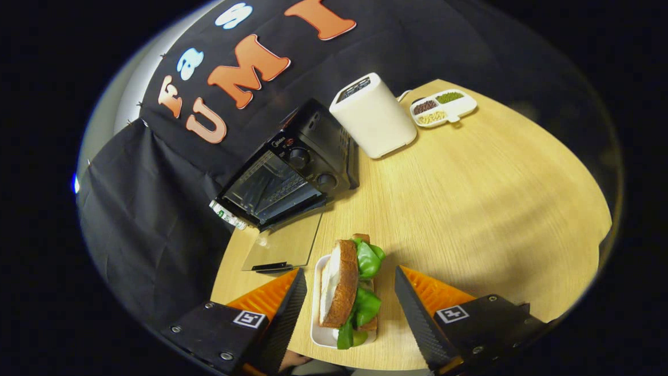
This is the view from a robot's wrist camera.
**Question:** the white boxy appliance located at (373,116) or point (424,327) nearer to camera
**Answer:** Point (424,327) is nearer the lens.

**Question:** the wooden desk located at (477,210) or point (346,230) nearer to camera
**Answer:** The wooden desk located at (477,210) is nearer the lens.

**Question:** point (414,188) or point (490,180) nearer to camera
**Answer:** Point (490,180) is nearer the lens.

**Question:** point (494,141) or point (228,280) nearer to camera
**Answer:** Point (494,141) is nearer the lens.

